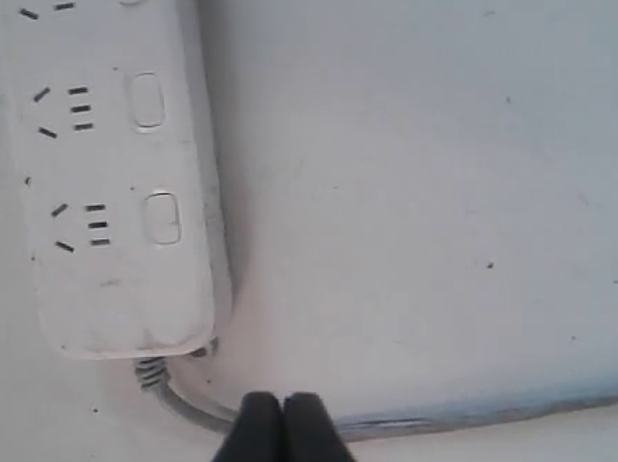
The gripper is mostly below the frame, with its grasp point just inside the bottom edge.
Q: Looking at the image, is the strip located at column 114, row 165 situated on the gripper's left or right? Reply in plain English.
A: The answer is left.
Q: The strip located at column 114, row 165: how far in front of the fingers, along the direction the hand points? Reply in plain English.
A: Estimated 13.6 cm.
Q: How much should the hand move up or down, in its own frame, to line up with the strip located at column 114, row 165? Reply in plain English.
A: 1.8 cm up.
